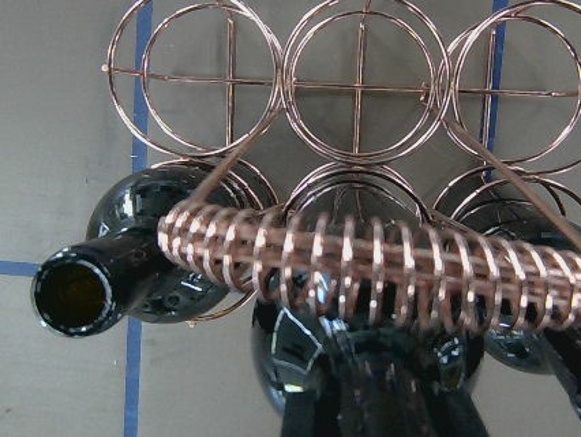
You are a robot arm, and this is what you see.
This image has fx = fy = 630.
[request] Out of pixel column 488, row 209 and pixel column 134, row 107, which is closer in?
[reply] pixel column 488, row 209
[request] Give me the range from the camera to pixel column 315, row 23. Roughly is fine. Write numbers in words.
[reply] forty-two centimetres
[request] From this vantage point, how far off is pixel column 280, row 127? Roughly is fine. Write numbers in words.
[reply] forty-three centimetres
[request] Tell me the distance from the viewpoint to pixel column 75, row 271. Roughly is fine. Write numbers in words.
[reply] nineteen centimetres
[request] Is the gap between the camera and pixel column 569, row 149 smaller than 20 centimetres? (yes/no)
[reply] no
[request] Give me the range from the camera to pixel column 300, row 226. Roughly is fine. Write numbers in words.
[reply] twelve centimetres
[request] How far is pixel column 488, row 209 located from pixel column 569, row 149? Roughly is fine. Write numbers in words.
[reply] thirteen centimetres
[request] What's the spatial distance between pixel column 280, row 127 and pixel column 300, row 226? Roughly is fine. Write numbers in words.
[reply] thirty-one centimetres
